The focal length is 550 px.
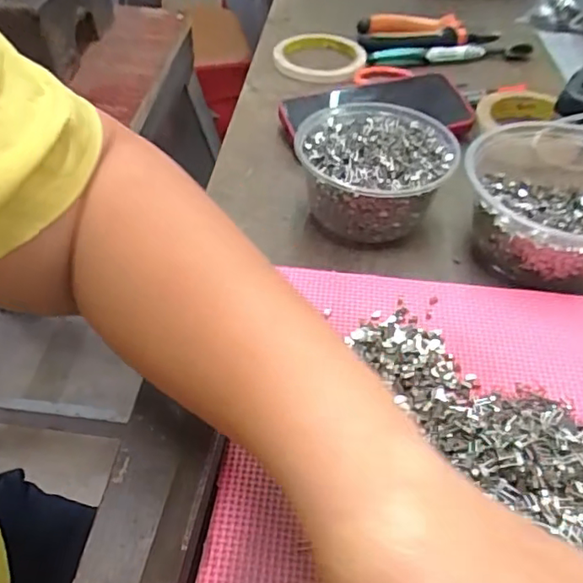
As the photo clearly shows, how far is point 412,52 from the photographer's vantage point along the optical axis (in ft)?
2.10

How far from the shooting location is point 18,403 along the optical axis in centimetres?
94.9

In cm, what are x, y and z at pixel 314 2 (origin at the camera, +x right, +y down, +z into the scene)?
(3.1, -38.4, 84.7)

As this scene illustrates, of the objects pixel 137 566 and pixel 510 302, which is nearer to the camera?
pixel 137 566

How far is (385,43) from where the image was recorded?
0.63m

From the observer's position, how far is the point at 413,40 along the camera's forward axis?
63.8 centimetres

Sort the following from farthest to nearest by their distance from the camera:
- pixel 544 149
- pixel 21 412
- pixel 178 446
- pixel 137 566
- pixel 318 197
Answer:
pixel 21 412, pixel 544 149, pixel 318 197, pixel 178 446, pixel 137 566

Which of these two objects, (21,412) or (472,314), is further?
(21,412)

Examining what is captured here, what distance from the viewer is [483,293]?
14.75 inches

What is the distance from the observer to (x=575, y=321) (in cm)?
35.6

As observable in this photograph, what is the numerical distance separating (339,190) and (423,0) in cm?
54.1

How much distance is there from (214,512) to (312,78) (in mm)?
480

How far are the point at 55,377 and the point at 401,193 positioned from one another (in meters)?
1.07

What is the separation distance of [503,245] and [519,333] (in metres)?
0.07

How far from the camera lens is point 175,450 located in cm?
29.5

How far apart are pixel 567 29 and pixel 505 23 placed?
73 millimetres

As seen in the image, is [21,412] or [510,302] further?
[21,412]

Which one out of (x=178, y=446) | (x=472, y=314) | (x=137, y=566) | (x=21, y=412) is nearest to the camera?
(x=137, y=566)

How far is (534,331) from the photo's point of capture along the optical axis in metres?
0.35

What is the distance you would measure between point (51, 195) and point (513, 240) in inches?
11.01

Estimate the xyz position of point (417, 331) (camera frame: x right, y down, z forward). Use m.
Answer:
(0.076, 0.027, 0.334)

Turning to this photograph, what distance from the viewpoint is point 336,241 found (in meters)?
0.43

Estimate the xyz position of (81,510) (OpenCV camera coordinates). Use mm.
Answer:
(-179, 188, 437)
